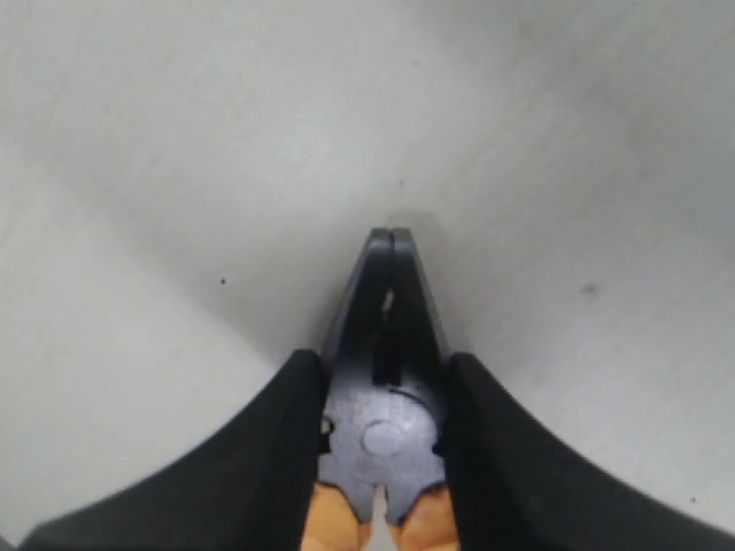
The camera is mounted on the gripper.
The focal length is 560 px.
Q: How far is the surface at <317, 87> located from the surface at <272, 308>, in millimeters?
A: 48
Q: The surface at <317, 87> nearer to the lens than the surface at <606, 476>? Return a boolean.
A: false
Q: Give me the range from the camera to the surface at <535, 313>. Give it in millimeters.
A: 115
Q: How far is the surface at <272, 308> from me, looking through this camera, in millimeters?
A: 124
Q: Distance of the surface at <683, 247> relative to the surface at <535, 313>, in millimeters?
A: 30
